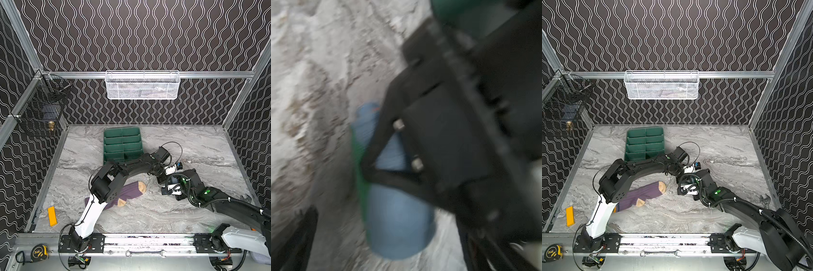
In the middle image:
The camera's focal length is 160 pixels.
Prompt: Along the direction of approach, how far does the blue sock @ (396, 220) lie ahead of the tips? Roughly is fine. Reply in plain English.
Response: 9mm ahead.

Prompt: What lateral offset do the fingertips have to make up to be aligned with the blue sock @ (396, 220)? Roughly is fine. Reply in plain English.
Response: Looks like 7mm right.

